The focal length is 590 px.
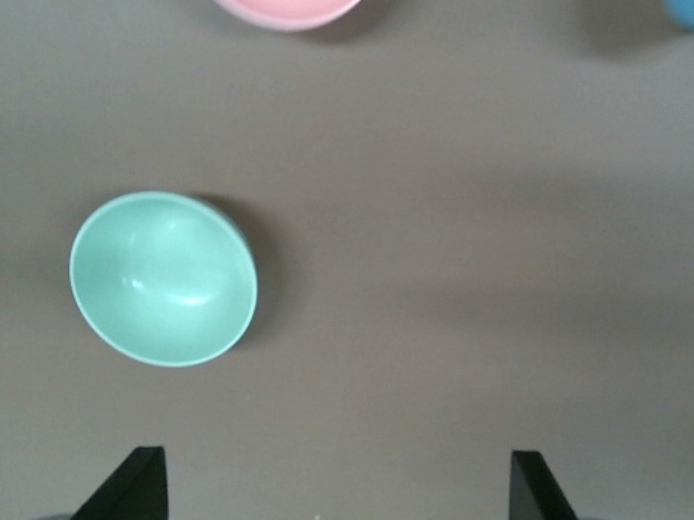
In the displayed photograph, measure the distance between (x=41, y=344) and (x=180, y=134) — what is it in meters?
0.23

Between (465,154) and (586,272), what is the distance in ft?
0.46

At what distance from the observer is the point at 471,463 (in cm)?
53.1

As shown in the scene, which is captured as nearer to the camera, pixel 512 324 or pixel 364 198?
pixel 364 198

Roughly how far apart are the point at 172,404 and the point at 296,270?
0.17 metres

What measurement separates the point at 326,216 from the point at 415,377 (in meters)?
0.16

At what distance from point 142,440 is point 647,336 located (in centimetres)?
45.5

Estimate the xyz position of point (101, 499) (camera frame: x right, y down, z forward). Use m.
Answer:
(-0.051, 0.050, 0.126)

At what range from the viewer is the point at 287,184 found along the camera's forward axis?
0.45 meters

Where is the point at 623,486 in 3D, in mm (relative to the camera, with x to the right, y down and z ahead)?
(259, 212, 531)

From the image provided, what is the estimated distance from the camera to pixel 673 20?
1.293 feet

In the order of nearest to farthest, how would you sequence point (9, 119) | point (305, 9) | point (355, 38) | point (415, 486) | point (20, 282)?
point (305, 9) → point (355, 38) → point (9, 119) → point (20, 282) → point (415, 486)

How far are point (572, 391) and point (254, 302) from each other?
28.5 cm

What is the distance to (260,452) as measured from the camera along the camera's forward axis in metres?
0.54

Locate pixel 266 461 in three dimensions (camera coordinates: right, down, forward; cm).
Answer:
(-7.3, 18.5, 54.2)

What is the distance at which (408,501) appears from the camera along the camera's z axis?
549mm

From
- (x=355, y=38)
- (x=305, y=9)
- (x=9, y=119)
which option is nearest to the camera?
(x=305, y=9)

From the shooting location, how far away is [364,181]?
0.45 meters

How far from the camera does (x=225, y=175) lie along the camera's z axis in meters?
0.45

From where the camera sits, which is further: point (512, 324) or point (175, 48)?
point (512, 324)

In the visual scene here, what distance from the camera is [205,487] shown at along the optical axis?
55.6cm

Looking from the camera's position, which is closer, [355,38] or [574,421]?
[355,38]

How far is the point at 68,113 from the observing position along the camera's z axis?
1.453 feet
